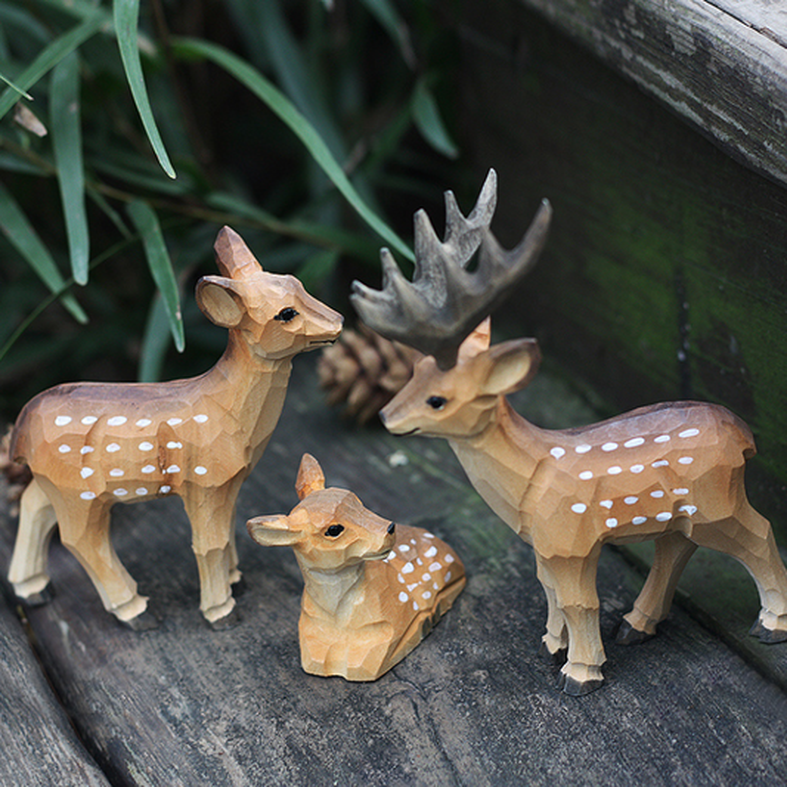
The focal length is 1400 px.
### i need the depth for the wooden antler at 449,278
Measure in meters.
About 0.320 m

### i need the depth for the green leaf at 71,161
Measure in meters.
About 0.421 m

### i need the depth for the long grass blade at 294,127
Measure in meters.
About 0.425 m

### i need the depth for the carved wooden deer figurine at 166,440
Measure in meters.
About 0.369 m

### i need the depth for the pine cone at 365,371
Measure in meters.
About 0.457 m

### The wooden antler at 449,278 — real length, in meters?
About 0.049 m

